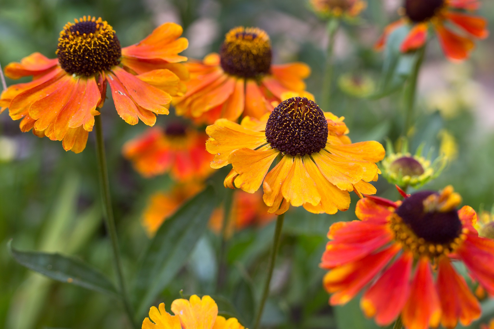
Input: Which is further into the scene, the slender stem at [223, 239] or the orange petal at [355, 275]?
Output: slender stem
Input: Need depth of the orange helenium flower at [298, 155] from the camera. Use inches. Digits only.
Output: 7.3
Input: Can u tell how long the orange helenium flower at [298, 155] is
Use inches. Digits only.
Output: 2.0
